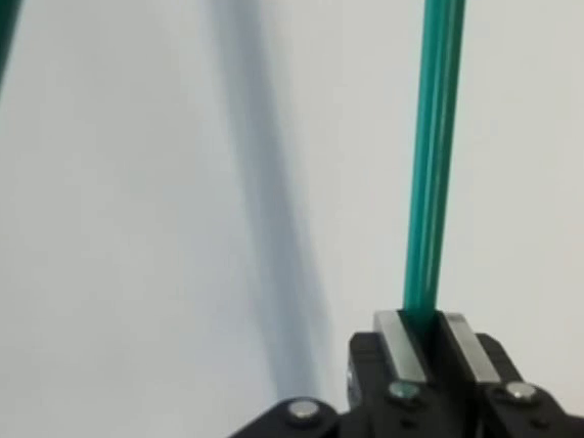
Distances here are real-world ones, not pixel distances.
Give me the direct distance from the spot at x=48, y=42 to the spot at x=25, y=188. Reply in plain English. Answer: The distance separating the spot at x=48, y=42 and the spot at x=25, y=188 is roughly 3.8 cm.
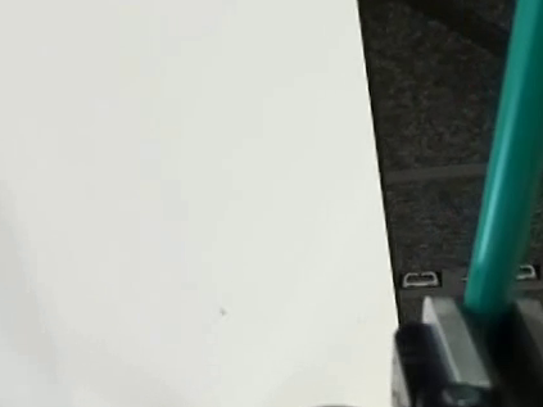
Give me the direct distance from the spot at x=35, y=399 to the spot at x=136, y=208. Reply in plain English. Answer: The distance separating the spot at x=35, y=399 and the spot at x=136, y=208 is roughly 16.5 cm.
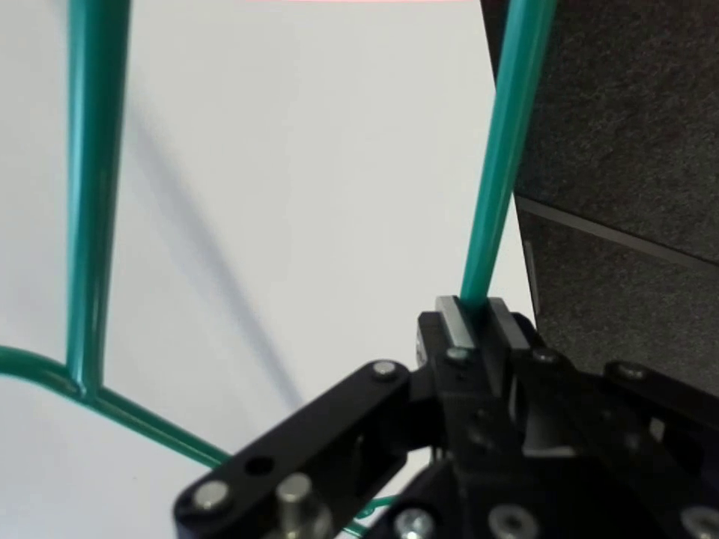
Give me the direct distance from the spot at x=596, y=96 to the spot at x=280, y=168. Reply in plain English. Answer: The distance separating the spot at x=596, y=96 and the spot at x=280, y=168 is roughly 96.8 cm.
